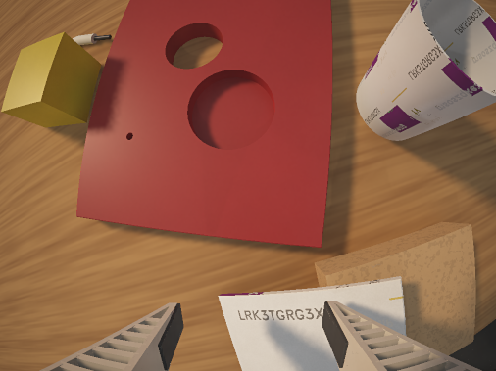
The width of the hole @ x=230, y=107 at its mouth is 2 inches.
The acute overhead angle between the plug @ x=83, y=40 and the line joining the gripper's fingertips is 13 deg.
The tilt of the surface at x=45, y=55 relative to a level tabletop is 0 deg.
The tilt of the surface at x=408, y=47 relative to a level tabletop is 89 deg.
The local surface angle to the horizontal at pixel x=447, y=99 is 89 deg.
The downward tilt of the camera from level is 84 deg.
